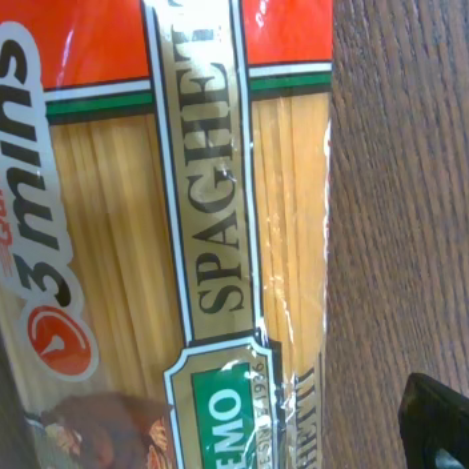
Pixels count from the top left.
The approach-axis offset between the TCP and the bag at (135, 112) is 6mm.
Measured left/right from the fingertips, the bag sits 8mm left.
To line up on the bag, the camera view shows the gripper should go up.
